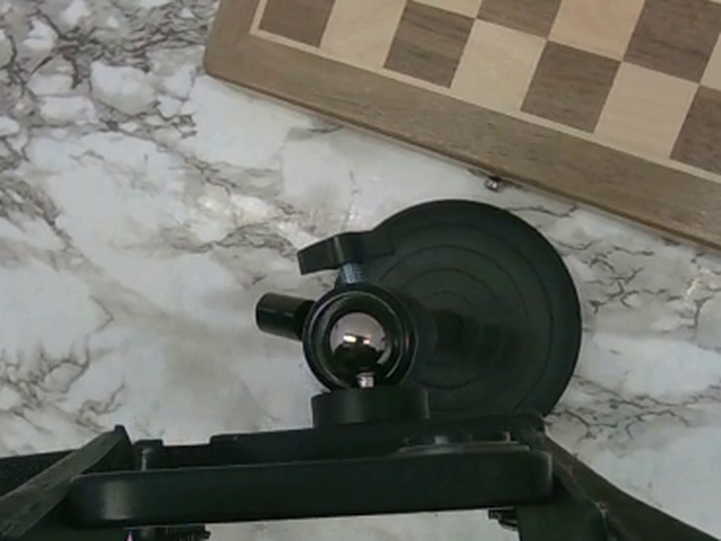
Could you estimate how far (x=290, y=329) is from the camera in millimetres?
208

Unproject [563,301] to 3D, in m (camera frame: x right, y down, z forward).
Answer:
(0.086, 0.014, 0.328)

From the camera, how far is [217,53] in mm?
358

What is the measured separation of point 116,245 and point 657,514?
13.49 inches

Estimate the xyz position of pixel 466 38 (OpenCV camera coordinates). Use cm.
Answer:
(4.4, -9.5, 32.8)

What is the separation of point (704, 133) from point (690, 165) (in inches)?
0.50

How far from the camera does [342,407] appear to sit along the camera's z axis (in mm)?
165

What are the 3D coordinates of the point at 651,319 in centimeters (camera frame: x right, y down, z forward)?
(12.4, 2.1, 32.5)

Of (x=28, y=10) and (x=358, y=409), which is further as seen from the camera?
(x=28, y=10)

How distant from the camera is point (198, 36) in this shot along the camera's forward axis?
388 millimetres

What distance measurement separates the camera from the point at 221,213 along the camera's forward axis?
0.380 m

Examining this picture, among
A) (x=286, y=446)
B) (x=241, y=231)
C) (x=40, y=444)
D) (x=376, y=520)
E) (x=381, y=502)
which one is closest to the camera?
(x=381, y=502)

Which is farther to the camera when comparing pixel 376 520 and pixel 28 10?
pixel 28 10

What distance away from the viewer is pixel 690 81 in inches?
11.94

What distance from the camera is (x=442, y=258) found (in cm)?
33.7

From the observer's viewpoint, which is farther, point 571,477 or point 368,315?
point 368,315

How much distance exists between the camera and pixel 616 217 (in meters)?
0.330

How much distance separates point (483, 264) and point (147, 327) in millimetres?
173

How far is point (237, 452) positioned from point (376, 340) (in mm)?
48

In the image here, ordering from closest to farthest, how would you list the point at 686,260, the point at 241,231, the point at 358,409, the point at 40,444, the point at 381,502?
1. the point at 381,502
2. the point at 358,409
3. the point at 686,260
4. the point at 241,231
5. the point at 40,444

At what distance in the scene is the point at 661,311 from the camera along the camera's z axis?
12.78 inches

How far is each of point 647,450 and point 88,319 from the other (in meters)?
0.280

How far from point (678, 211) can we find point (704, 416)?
0.088 meters
